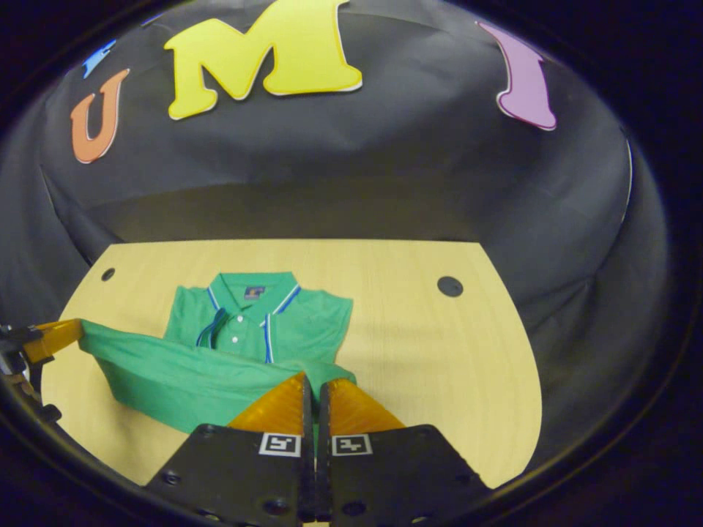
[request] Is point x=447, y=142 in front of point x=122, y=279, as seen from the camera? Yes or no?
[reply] yes
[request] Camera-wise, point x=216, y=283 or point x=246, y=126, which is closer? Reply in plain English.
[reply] Point x=246, y=126 is nearer.
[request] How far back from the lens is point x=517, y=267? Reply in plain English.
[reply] Its depth is about 47.7 centimeters.
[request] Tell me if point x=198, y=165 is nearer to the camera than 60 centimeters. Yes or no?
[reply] yes
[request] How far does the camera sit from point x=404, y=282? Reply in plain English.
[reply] 44.1 centimeters from the camera.
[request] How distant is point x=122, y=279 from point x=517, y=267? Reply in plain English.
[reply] Around 100.2 centimeters, point to point.
